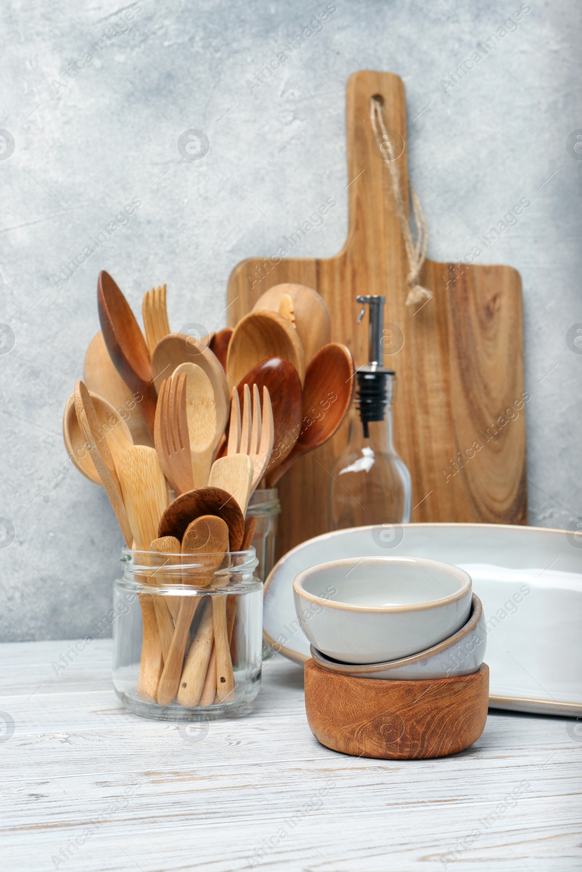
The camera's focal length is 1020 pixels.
What does the wooden bowl near 396,714 measure lengthwise? [mm]
approx. 106 mm
Between the wooden bowl near 396,714 and the small wooden scoop near 210,556, how far is it? [mm]
approx. 160 mm
the glass jar near 187,635 how wide
[mm]
approx. 97 mm
How long is the white ceramic dish near 381,607 in actual size? [mm]
approx. 103 mm
Depth to the white ceramic dish near 381,607, please. [mm]
approx. 589 mm
Can u tell how long the small wooden scoop near 210,556 is
[mm]
approx. 127 mm
Planning a pinch grasp on the small wooden scoop near 210,556: how wide is it? [mm]
approx. 24 mm
The white ceramic dish near 381,607 and the glass jar near 187,635: distance? [mm]
approx. 147 mm
